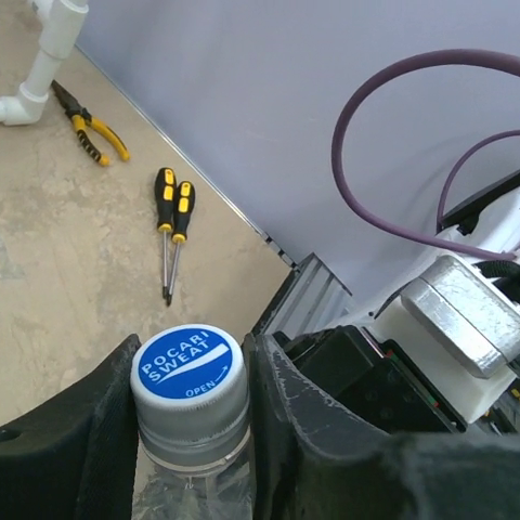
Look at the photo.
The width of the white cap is 28 millimetres.
